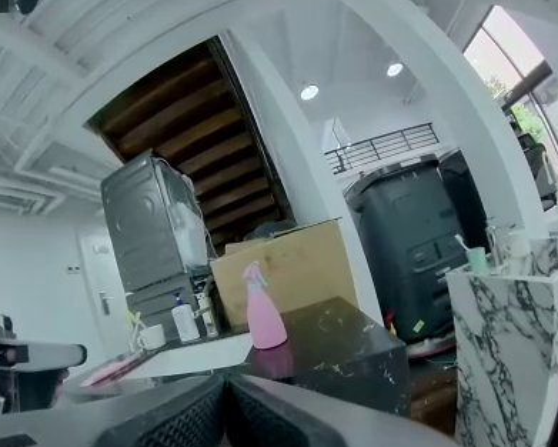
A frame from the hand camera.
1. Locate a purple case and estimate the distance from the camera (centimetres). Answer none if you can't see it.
none
2. What's the distance to point x=383, y=122 from the camera position?
471.4 cm
3. is there a pink spray bottle here
True or false?
true
